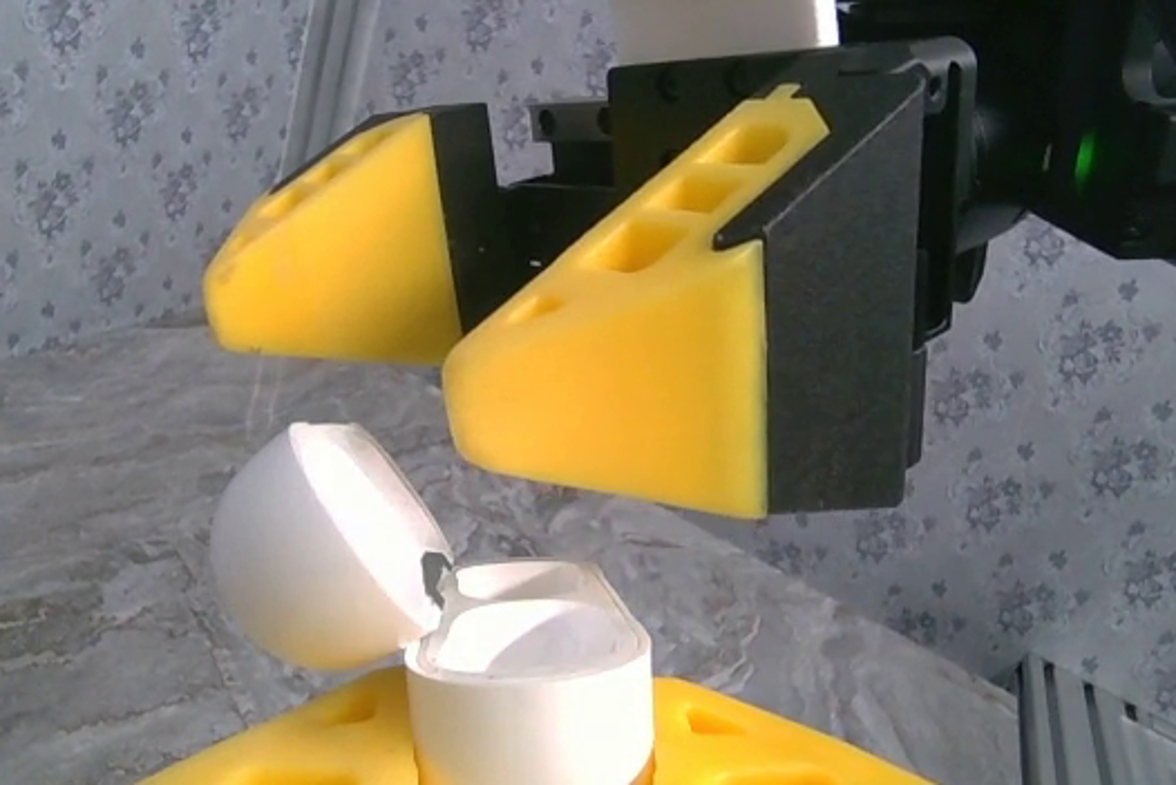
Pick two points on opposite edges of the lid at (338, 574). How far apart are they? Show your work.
Physical size ≈ 2.4 cm
Edge pixels: (252, 456), (394, 652)
Size in the image = sqrt((394 - 252)^2 + (652 - 456)^2) = 242 px
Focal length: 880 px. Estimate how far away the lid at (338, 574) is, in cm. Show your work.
Distance from the camera = focal length * physical size / size in the image = 880 * 2.4 / 242 = 8.7 cm
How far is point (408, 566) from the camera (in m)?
0.083
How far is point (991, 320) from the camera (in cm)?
64.0
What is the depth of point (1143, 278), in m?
0.591
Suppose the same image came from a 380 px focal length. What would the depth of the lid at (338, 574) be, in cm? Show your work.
Distance from the camera = focal length * physical size / size in the image = 380 * 2.4 / 242 = 3.8 cm
